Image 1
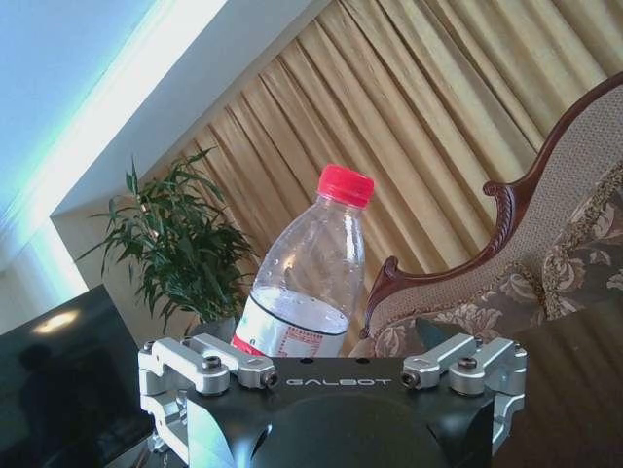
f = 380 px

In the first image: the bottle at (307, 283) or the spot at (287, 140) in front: bottle at (307, 283)
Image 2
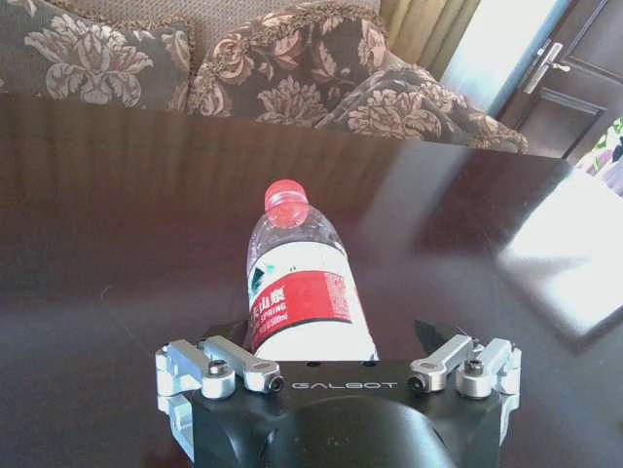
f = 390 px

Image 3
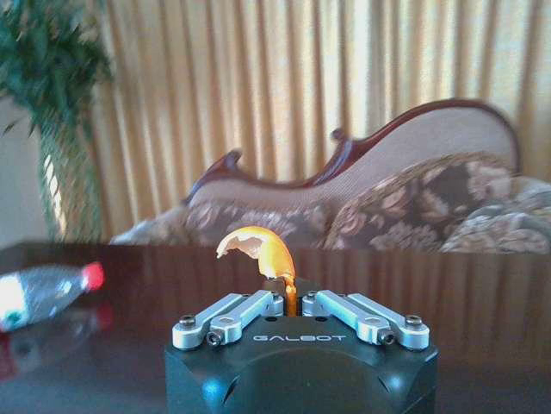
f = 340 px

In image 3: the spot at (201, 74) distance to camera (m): 2.29
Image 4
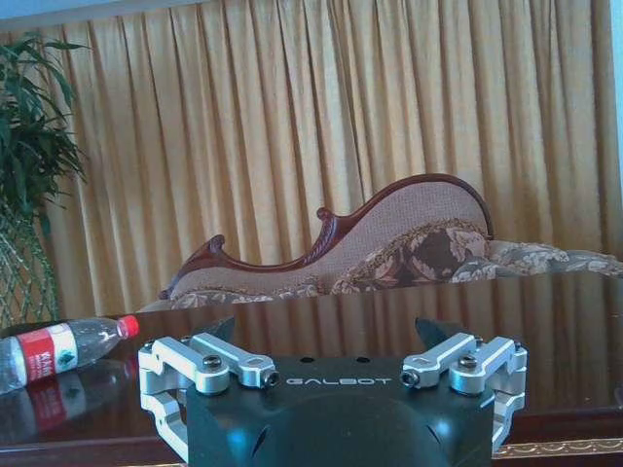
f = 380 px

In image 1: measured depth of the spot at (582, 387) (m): 0.39
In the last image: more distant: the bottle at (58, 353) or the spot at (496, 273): spot at (496, 273)
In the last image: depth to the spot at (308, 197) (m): 2.42
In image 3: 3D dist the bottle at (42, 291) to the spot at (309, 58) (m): 2.04
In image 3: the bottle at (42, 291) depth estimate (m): 0.41
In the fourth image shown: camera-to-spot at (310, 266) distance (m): 1.91
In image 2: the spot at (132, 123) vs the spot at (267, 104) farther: spot at (267, 104)
